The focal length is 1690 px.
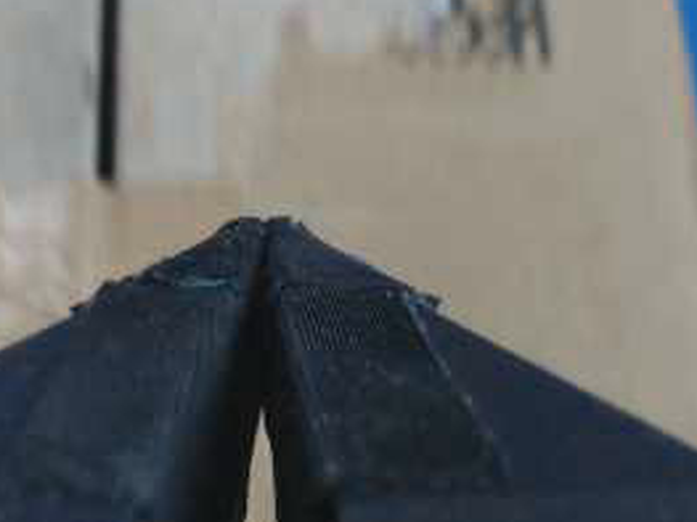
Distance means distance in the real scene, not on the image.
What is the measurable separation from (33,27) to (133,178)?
0.037 m

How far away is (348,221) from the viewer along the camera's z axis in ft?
0.896

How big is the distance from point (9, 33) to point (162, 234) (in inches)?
1.97

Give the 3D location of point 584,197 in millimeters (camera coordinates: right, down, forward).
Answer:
(39, -11, 281)

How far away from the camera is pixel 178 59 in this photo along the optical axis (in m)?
0.287

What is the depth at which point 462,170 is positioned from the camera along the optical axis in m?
0.281

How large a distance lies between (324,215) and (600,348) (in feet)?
0.159

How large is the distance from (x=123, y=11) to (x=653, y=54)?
9.3 centimetres

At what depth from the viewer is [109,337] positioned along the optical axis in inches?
4.03

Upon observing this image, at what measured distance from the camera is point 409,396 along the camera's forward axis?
9.2cm

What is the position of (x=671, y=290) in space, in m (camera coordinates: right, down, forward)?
(0.052, 0.005, 0.273)

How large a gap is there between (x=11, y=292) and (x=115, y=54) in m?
0.053

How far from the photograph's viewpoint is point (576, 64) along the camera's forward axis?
296 millimetres

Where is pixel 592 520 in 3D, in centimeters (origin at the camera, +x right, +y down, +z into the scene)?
(1.0, 1.1, 7.4)

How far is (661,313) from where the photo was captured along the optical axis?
27.1cm

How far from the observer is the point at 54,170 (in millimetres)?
274

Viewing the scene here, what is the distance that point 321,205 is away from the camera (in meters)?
0.274
